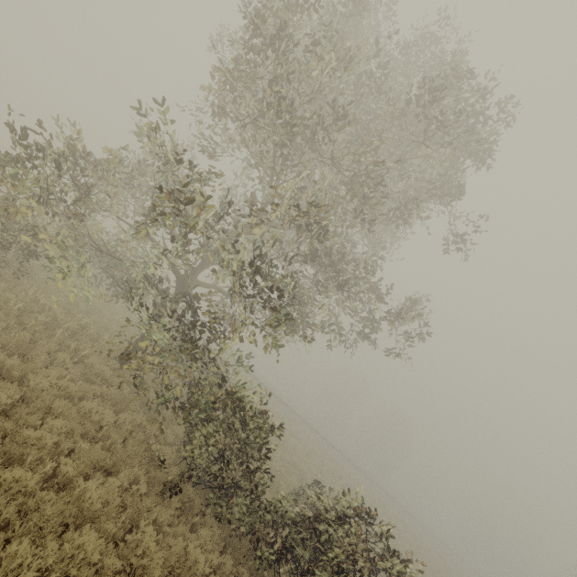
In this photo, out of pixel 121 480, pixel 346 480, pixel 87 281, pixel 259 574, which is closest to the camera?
pixel 121 480

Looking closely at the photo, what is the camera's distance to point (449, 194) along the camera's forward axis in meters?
10.3

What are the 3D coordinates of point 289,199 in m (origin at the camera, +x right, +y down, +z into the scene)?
(0.02, -1.78, 5.85)

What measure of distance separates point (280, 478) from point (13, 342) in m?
12.7

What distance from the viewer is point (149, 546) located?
579 centimetres

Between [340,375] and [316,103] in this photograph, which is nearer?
[316,103]

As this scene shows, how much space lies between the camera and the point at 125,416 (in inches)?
340

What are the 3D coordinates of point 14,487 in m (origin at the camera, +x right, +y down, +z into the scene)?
(-4.54, 3.30, 4.91)

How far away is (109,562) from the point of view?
5132 mm

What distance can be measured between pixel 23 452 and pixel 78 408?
7.53 ft

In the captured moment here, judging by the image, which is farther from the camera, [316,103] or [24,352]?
[316,103]

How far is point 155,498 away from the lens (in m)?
7.29

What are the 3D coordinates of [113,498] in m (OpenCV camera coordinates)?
(-3.66, 4.40, 6.19)

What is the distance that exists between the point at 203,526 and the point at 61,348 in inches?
284

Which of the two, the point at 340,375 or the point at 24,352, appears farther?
the point at 340,375

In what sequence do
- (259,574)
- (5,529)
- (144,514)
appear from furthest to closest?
(259,574) → (144,514) → (5,529)

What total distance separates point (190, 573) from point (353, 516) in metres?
3.70

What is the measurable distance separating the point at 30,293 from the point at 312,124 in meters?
11.3
